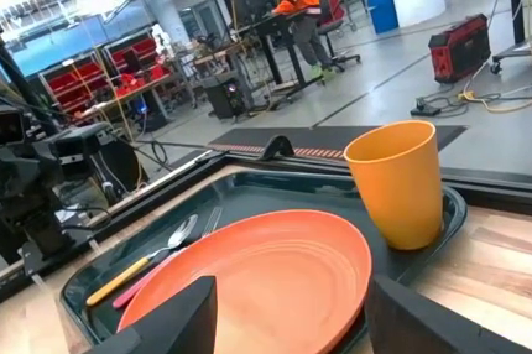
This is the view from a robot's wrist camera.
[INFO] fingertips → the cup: 24 cm
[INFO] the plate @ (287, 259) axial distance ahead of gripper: 29 cm
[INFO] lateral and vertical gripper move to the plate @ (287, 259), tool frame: right by 2 cm and down by 13 cm
